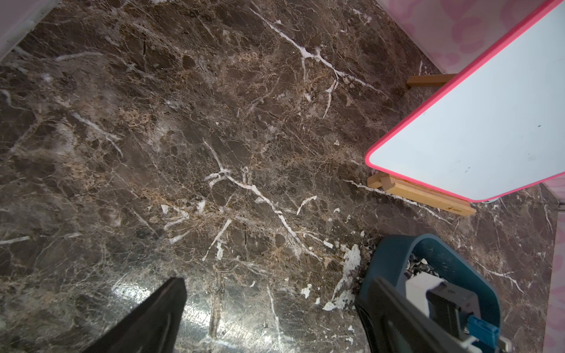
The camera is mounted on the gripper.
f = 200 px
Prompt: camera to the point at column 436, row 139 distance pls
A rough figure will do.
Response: It's roughly 0.23 metres from the lens.

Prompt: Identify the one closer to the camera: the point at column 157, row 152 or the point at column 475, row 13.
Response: It looks like the point at column 157, row 152 is nearer.

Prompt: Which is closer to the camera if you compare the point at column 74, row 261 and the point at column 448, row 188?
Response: Going with the point at column 74, row 261.

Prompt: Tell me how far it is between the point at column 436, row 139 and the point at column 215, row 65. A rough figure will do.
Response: Close to 0.29 metres.

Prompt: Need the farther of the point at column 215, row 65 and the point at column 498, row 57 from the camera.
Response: The point at column 215, row 65 is the farther one.

